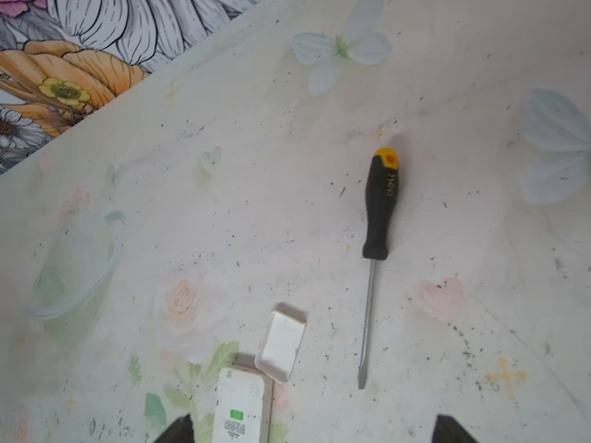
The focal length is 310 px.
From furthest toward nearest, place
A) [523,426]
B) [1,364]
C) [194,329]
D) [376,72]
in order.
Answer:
[1,364] → [194,329] → [376,72] → [523,426]

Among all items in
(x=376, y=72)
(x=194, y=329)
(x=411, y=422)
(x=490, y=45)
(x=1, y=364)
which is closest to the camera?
(x=411, y=422)

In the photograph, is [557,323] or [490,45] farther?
[490,45]

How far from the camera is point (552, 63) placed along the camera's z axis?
233mm

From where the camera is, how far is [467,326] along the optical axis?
216 mm

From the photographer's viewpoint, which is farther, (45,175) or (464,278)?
(45,175)

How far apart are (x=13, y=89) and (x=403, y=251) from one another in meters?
0.621

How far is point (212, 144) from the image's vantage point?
39.9 cm

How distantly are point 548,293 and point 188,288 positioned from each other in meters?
0.344

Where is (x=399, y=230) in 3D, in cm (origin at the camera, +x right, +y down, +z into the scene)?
(8.9, 0.9, 25.8)

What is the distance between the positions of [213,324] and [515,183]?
1.004 ft

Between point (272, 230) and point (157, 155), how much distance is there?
0.747 feet

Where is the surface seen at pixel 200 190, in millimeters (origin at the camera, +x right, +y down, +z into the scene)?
(-115, -32, 392)

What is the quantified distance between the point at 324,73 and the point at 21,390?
25.17 inches

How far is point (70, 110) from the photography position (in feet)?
1.873

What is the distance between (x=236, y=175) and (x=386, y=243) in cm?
19.2

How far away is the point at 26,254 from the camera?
0.581 metres

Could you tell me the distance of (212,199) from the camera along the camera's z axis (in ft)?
1.237

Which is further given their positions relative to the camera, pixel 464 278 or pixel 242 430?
pixel 242 430

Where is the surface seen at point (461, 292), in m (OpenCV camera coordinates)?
(0.127, 0.052, 0.224)

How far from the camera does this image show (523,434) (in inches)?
7.22

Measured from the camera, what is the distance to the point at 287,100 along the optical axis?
1.162 feet

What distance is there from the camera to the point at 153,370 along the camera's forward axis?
1.187ft
